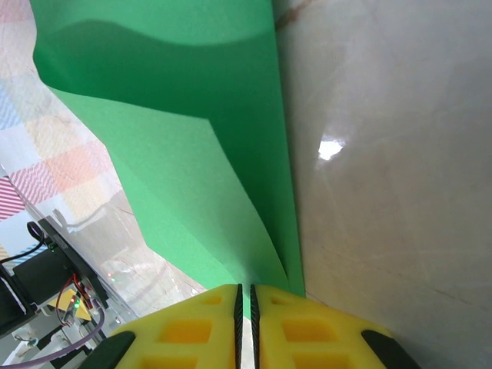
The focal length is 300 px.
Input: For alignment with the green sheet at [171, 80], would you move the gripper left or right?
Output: Left.
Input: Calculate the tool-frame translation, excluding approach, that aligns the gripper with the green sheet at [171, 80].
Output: 1.8 cm left and 6.4 cm up.
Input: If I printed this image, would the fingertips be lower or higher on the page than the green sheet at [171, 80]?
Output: Lower.
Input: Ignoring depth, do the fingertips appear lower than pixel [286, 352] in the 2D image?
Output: No.
